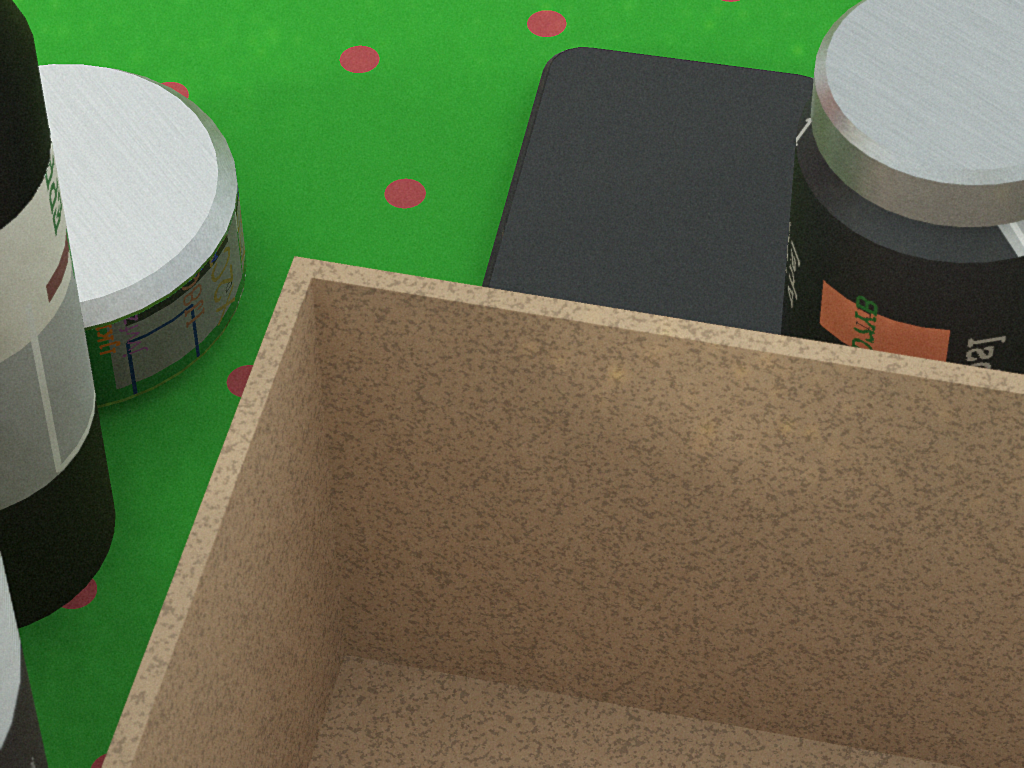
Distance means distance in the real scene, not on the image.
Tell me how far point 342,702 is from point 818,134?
16.1 centimetres

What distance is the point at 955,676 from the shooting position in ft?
2.04

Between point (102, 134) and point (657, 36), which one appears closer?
point (102, 134)

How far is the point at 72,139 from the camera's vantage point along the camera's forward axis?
721 millimetres

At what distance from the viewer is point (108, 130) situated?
0.72 meters

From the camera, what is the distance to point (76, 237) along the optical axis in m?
0.70

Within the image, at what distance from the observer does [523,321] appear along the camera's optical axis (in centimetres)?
57.2

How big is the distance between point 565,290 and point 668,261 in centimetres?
2.6

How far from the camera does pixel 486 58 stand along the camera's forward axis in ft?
2.59

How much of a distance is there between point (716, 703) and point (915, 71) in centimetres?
14.2

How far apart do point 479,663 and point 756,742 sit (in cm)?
6.0

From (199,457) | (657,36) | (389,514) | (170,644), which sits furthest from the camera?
(657,36)

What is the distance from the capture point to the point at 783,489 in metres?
0.59

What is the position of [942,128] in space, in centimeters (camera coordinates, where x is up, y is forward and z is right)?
(4.7, 57.7, 7.9)

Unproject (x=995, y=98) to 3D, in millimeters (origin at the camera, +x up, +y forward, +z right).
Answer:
(53, 582, 89)

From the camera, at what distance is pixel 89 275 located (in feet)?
2.28

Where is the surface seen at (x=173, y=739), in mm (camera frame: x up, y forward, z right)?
(-60, 532, -57)

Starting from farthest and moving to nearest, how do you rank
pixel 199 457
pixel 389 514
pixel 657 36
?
pixel 657 36
pixel 199 457
pixel 389 514

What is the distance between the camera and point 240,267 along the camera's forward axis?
0.73m

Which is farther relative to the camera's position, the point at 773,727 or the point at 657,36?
the point at 657,36

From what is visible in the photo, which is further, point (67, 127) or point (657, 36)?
point (657, 36)

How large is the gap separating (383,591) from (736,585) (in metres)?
0.08

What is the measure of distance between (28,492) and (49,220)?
2.60 inches
